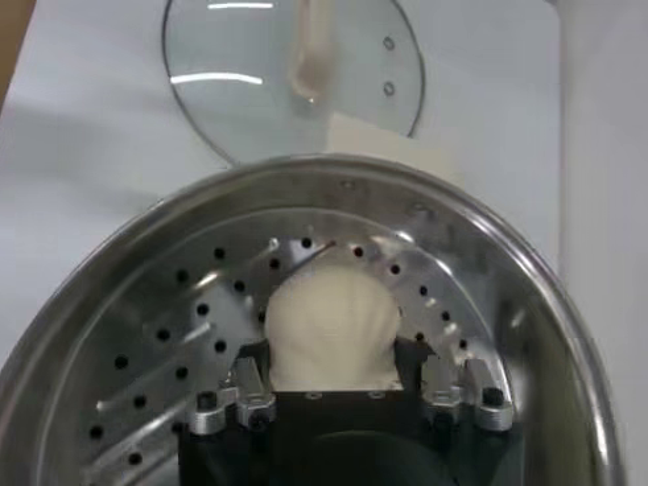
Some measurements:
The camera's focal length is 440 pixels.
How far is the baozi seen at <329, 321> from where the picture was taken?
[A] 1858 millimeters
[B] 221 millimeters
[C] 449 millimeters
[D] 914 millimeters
B
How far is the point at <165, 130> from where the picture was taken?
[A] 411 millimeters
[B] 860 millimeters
A
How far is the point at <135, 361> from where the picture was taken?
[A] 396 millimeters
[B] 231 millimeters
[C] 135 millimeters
B
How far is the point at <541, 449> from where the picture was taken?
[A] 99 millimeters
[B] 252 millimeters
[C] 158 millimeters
B
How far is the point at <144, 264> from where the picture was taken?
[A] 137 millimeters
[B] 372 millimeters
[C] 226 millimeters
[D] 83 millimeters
C
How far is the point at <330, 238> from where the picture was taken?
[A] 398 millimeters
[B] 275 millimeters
B
